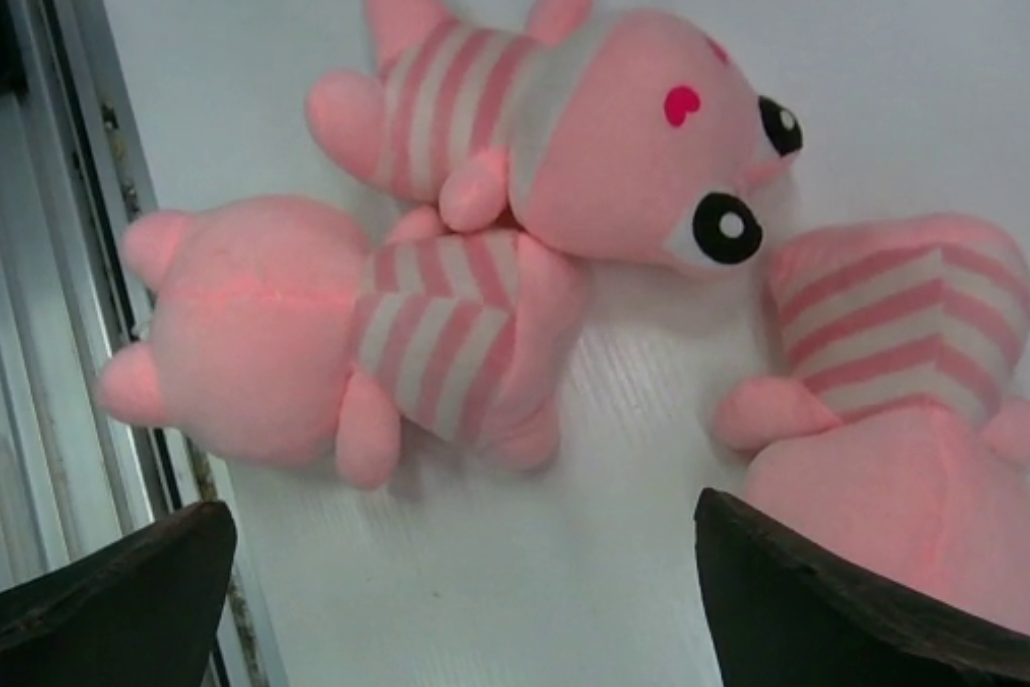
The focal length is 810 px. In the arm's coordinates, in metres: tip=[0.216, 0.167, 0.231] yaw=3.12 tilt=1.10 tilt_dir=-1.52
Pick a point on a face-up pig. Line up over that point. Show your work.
Face-up pig: at (588, 110)
Spot straight below the gripper: (541, 559)
Offset right in the image ≈ 0.027 m
Offset up in the image ≈ 0.158 m
Image right, in the arm's axes = (cos(yaw), sin(yaw)) = (cos(3.12), sin(3.12)) = (-1.000, 0.022)
Image up, in the arm's axes = (-sin(yaw), cos(yaw)) = (-0.022, -1.000)
Move = offset right × image right + offset up × image up = 0.027 × (-1.000, 0.022) + 0.158 × (-0.022, -1.000) = (-0.030, -0.157) m
Goal = tip + move = (0.216, 0.167) + (-0.030, -0.157) = (0.186, 0.010) m
Distance to move = √((-0.030)² + (-0.157)²) = 0.160 m
Lined up before moving (within 0.02 m)? 0.160 ≥ 0.02, so no
